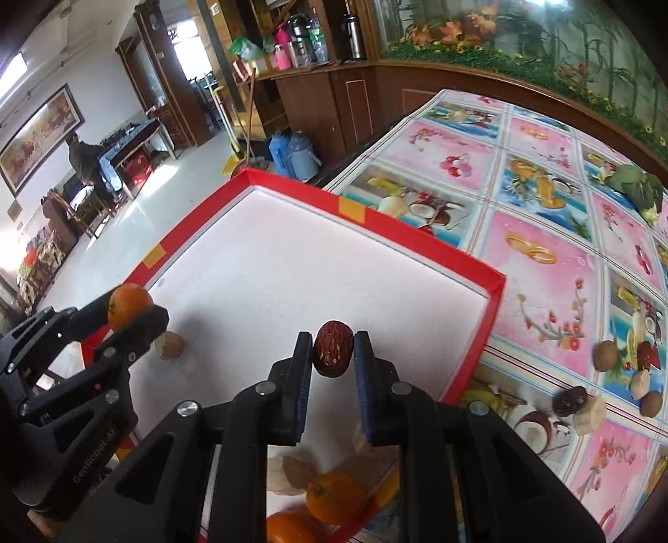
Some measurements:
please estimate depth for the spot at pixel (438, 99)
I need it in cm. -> 38.0 cm.
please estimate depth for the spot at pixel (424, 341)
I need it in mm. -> 148 mm.
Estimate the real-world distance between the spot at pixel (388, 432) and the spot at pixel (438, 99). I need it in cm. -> 53.4 cm.
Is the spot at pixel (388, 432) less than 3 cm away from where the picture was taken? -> No.
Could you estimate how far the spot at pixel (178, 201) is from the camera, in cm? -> 197.9 cm.
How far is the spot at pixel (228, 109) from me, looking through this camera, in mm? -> 1681 mm.
